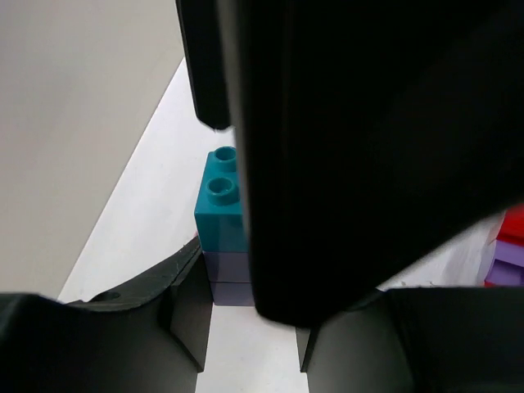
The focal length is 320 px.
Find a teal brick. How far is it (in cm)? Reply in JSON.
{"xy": [217, 209], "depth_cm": 9.7}
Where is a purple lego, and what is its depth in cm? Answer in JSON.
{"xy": [504, 273], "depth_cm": 26.4}
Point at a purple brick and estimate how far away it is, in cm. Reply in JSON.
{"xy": [226, 266], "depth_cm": 11.6}
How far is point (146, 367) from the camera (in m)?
0.07
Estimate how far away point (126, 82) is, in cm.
53.4
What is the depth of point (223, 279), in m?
0.12
